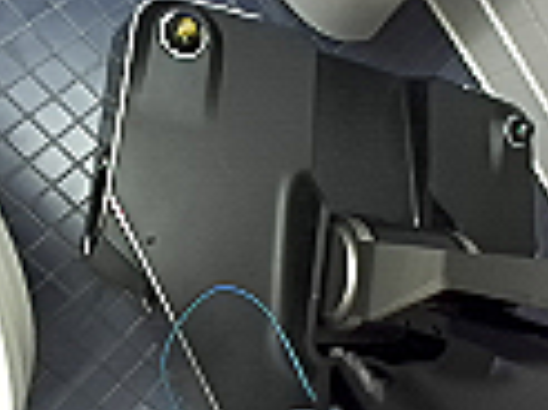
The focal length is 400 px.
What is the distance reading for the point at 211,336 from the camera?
413mm

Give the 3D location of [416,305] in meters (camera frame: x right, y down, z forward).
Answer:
(0.129, 0.091, 0.355)

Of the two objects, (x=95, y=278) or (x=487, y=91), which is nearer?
(x=95, y=278)

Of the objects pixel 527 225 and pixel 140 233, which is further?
pixel 527 225

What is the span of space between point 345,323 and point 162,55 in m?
0.351

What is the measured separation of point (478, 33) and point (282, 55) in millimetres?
719

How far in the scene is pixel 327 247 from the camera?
0.439 meters

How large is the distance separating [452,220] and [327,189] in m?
0.186

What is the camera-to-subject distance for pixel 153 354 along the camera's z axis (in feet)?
2.314

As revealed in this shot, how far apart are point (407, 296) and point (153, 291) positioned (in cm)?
29.2

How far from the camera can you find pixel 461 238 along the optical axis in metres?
0.463

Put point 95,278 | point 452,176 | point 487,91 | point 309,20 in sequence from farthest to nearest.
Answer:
point 487,91, point 309,20, point 95,278, point 452,176

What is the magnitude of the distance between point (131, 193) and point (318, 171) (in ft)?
0.811

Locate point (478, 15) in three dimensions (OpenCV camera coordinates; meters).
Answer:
(0.492, -0.455, 0.960)

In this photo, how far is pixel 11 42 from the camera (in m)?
0.638

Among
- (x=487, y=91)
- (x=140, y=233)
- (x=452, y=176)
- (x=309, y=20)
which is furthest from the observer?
(x=487, y=91)

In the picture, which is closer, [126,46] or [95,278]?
[126,46]

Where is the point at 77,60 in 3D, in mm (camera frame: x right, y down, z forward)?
(-330, -244, 674)

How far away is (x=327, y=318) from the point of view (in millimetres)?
418

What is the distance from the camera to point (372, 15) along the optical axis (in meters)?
0.840

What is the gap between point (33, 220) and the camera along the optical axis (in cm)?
64.4

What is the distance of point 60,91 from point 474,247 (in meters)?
0.667

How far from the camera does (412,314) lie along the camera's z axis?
1.185 feet
